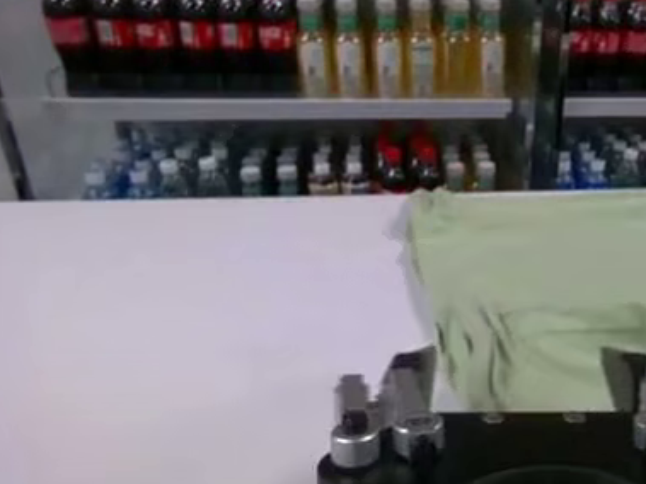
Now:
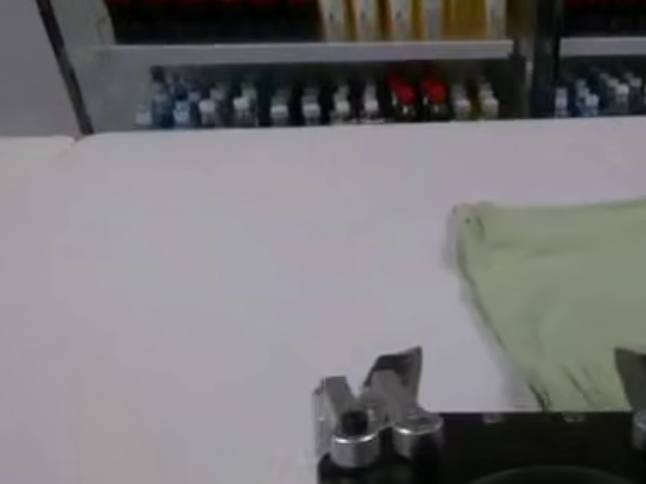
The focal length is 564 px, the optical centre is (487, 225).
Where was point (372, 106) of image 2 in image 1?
[355, 168]
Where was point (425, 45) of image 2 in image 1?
[415, 102]
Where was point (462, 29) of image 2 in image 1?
[456, 86]
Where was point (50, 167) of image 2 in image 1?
out of view
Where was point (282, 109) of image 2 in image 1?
[253, 171]
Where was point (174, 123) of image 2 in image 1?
[130, 184]
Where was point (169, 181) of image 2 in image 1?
[25, 276]
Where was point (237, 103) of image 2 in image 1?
[204, 163]
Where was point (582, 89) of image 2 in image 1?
[586, 153]
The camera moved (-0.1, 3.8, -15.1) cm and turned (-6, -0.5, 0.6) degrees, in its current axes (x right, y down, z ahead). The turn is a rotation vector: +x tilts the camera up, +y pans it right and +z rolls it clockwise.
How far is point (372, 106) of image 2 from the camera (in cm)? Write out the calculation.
Match in image 1: (355, 168)
Lens distortion: small
Without the rotation = (355, 168) rotated by (6, 0.5, -0.6) degrees = (357, 109)
Parallax in x = 357 - 372 = -15 px
Pixels from centre = 357 - 487 = -130 px
Depth = (focal length * move right - pixels from centre * move ahead) / parallax = (564 * (-0.1) - (-130) * (-15.1)) / (-15) = (-56.4 - 1963) / (-15) = -2019.4 / (-15) = 134.6 cm
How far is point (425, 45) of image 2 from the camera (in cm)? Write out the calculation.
Match in image 1: (415, 102)
Lens distortion: small
Without the rotation = (415, 102) rotated by (6, 0.5, -0.6) degrees = (416, 39)
Parallax in x = 416 - 425 = -9 px, too small to triangulate
Depth by eye: about 128.2 cm
